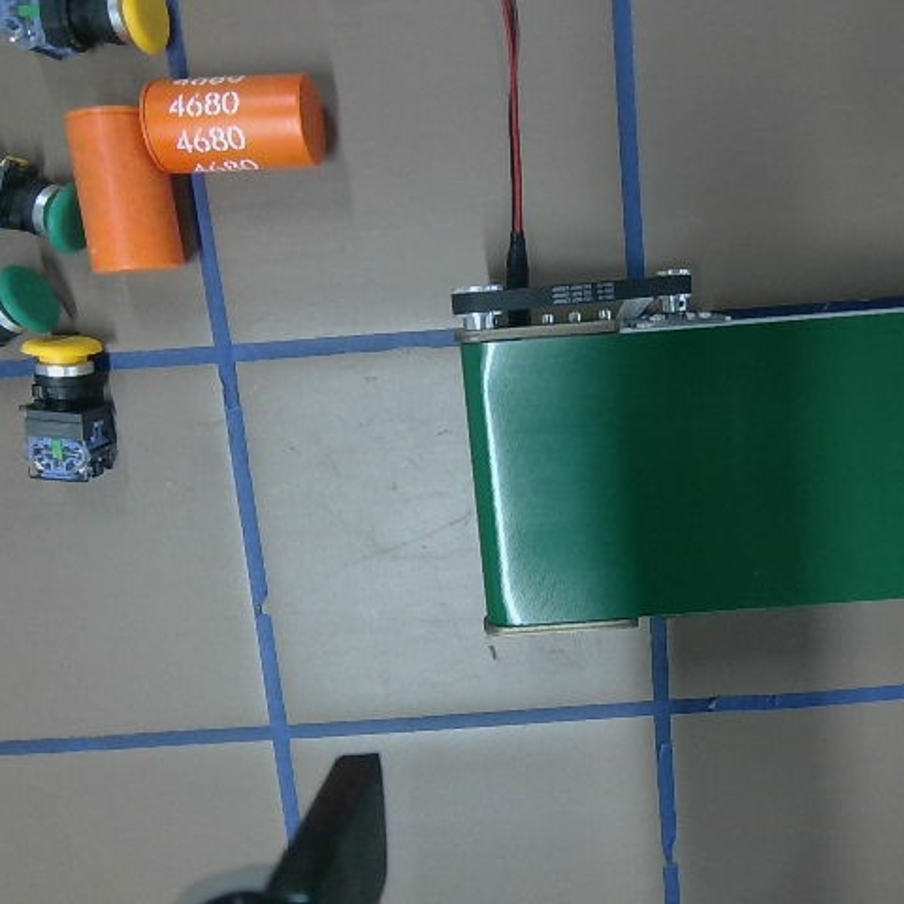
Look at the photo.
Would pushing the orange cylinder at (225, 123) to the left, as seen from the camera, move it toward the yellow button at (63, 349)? Yes.
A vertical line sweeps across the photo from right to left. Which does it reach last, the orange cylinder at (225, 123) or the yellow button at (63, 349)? The yellow button.
